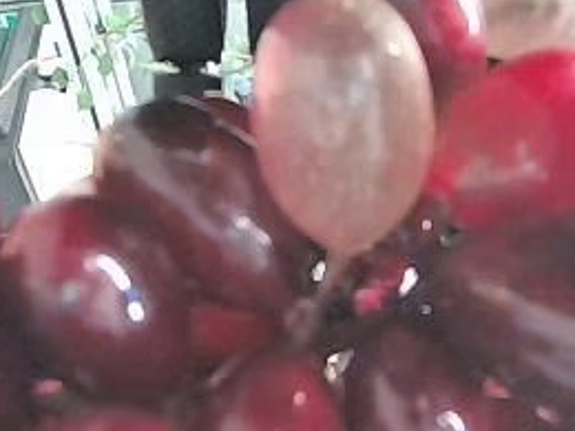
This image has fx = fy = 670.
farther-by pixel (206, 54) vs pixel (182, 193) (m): 0.059
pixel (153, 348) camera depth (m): 0.078
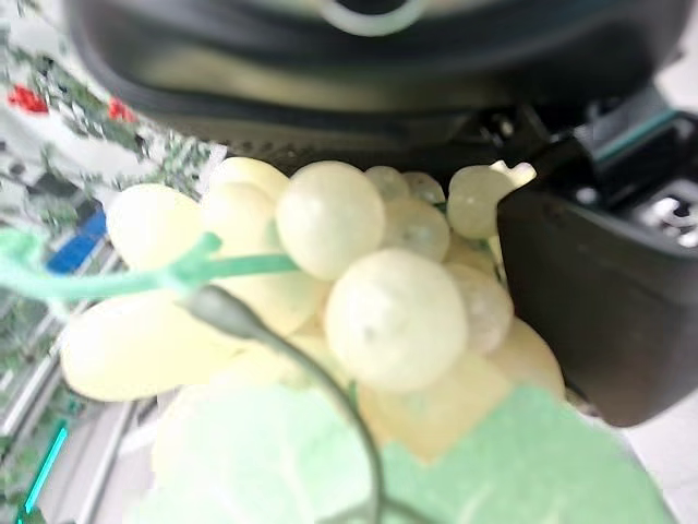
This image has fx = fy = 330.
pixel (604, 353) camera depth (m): 0.067
